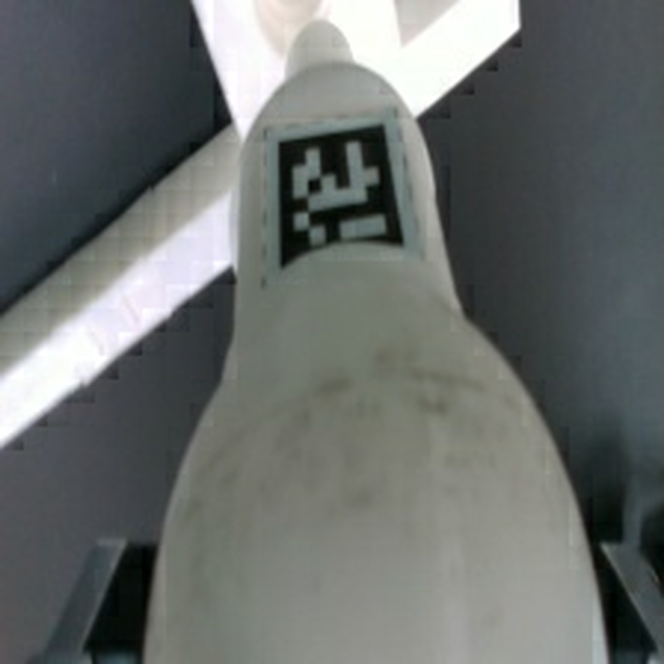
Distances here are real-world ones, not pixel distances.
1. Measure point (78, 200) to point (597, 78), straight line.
Approximately 27.1cm.
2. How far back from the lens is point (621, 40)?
That's 24.7cm.
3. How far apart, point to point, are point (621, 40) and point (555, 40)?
Best guess: 3.9cm.
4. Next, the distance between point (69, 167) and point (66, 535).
17.3cm or so.
